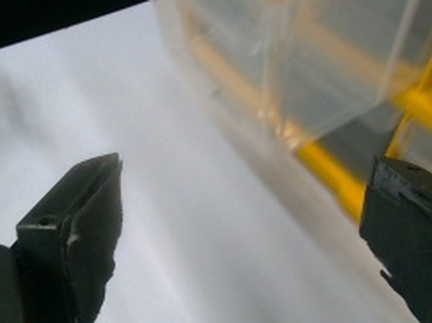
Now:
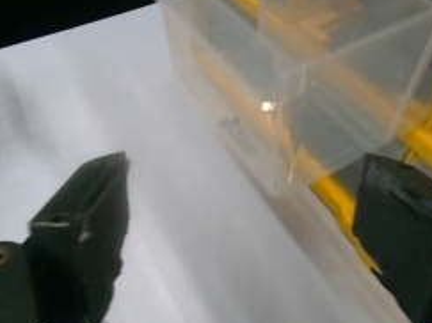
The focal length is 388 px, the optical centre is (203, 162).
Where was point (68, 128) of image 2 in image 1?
[65, 121]
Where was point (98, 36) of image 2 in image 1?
[94, 33]
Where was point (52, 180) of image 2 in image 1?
[50, 171]
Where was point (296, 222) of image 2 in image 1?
[295, 203]
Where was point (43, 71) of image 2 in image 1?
[40, 68]
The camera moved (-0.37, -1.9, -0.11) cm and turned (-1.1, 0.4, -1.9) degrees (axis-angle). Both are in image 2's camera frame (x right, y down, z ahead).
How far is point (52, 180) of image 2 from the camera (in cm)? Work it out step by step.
Match in image 1: (50, 171)
Lens distortion: small
Without the rotation = (50, 171) rotated by (1.1, -0.4, 1.9) degrees = (47, 158)
Disparity in y = 158 − 180 = -22 px
Pixels from centre = 158 − 162 = -4 px
Depth = (focal length × move down − pixels from centre × move ahead) ÷ disparity = (388 × (-1.9) − (-4) × (-0.11)) ÷ (-22) = (-737.2 − 0.44) ÷ (-22) = -737.64 ÷ (-22) = 33.5 cm
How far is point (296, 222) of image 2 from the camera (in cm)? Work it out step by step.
Match in image 1: (295, 203)
Lens distortion: small
Without the rotation = (295, 203) rotated by (1.1, -0.4, 1.9) degrees = (291, 198)
Disparity in y = 198 − 222 = -24 px
Pixels from centre = 198 − 162 = 36 px
Depth = (focal length × move down − pixels from centre × move ahead) ÷ disparity = (388 × (-1.9) − 36 × (-0.11)) ÷ (-24) = (-737.2 − (-3.96)) ÷ (-24) = -733.24 ÷ (-24) = 30.6 cm
